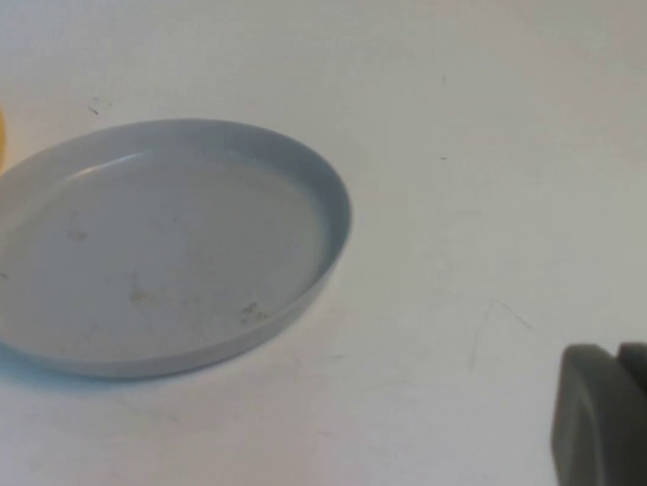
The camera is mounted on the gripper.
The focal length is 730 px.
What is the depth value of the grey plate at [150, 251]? 36.3 cm
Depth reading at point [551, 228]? 37.2 cm
